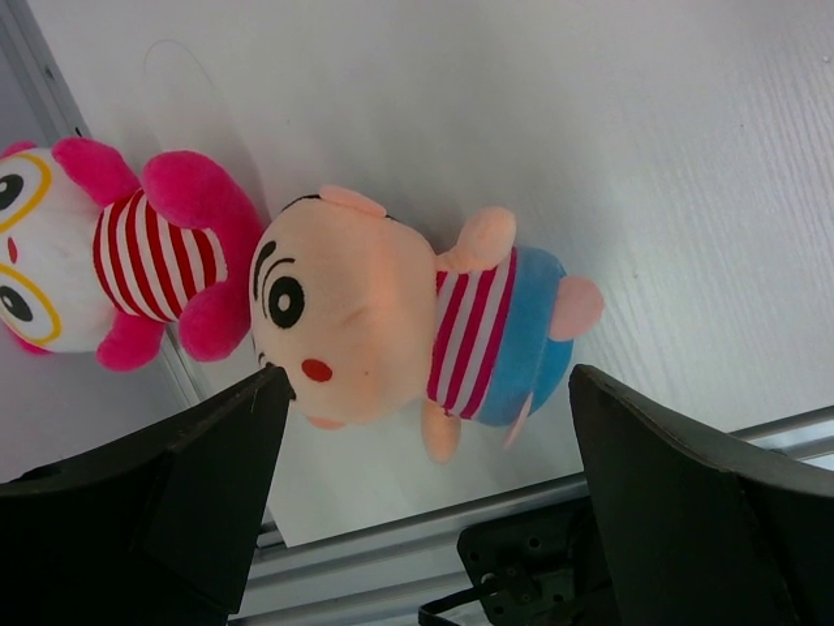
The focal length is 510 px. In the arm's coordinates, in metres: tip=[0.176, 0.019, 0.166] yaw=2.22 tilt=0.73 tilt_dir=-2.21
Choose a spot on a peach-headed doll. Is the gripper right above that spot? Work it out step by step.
Peach-headed doll: pixel (391, 320)
Going straight down, the gripper lands at: (475, 324)
Offset right in the picture: about -0.033 m
Offset up in the picture: about 0.004 m
Picture right, in the arm's axes = (cos(yaw), sin(yaw)) = (cos(2.22), sin(2.22)) = (-0.605, 0.797)
Picture up, in the arm's axes = (-sin(yaw), cos(yaw)) = (-0.797, -0.605)
Move = offset right * picture right + offset up * picture up = -0.033 * (-0.605, 0.797) + 0.004 * (-0.797, -0.605) = (0.017, -0.029) m
Goal = tip + move = (0.176, 0.019) + (0.017, -0.029) = (0.193, -0.010) m
Length of the move = sqrt(0.017^2 + (-0.029)^2) = 0.034 m
Lined up (within 0.02 m)? 0.034 >= 0.02, so no
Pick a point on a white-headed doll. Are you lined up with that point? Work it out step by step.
White-headed doll: pixel (119, 261)
Going straight down, the gripper lands at: (475, 324)
Offset right in the picture: about -0.197 m
Offset up in the picture: about 0.027 m
Picture right, in the arm's axes = (cos(yaw), sin(yaw)) = (cos(2.22), sin(2.22)) = (-0.605, 0.797)
Picture up, in the arm's axes = (-sin(yaw), cos(yaw)) = (-0.797, -0.605)
Move = offset right * picture right + offset up * picture up = -0.197 * (-0.605, 0.797) + 0.027 * (-0.797, -0.605) = (0.098, -0.173) m
Goal = tip + move = (0.176, 0.019) + (0.098, -0.173) = (0.274, -0.154) m
Length of the move = sqrt(0.098^2 + (-0.173)^2) = 0.199 m
Lined up (within 0.02 m)? 0.199 >= 0.02, so no
